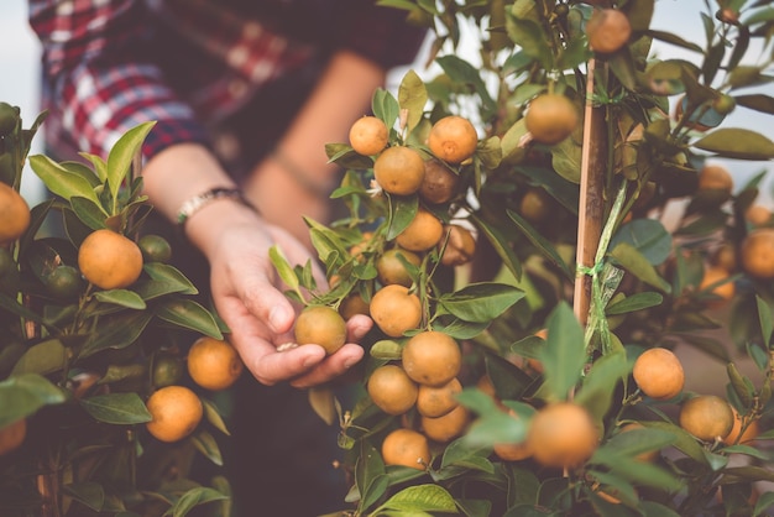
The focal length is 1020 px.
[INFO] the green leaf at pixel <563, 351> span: 5.8 centimetres
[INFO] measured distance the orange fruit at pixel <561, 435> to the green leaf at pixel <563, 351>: 6.2 centimetres
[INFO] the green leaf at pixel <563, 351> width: 2.9 centimetres
